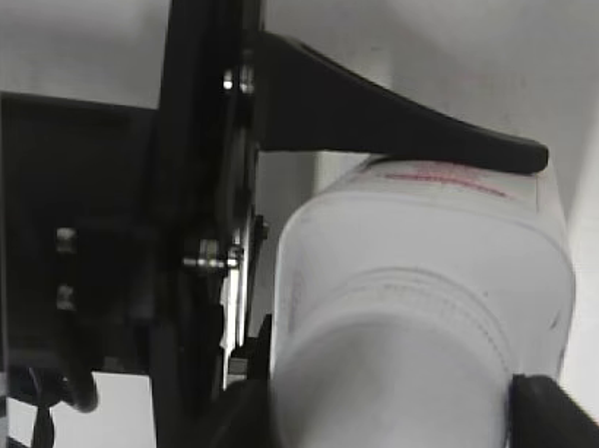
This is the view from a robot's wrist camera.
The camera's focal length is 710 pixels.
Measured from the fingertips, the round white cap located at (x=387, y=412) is 0.7 centimetres away.
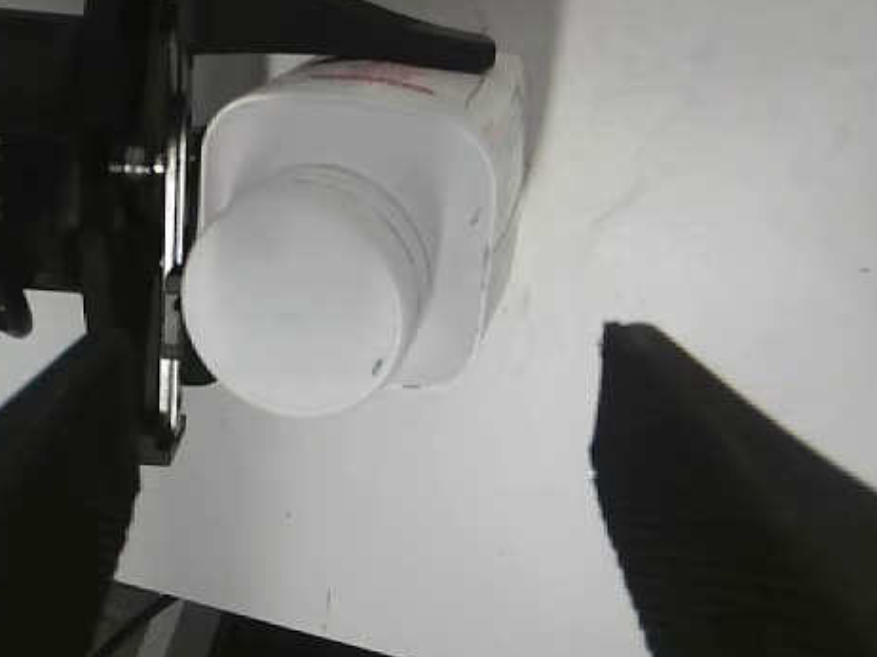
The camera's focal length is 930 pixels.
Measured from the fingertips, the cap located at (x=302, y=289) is 3.8 centimetres away.
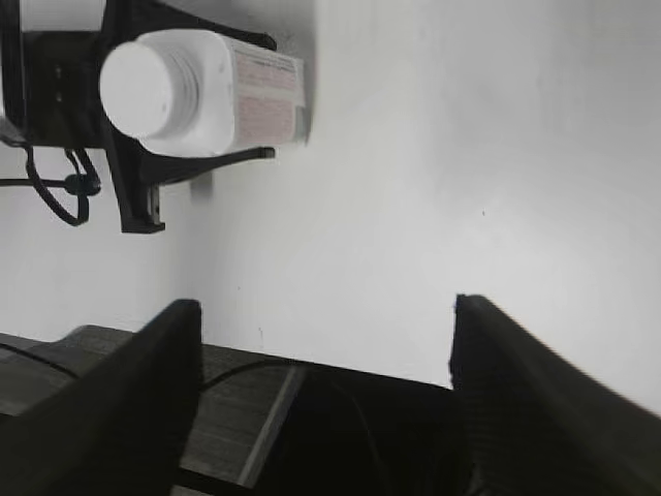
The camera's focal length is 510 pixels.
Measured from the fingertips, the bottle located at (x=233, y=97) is 15.8 centimetres away.
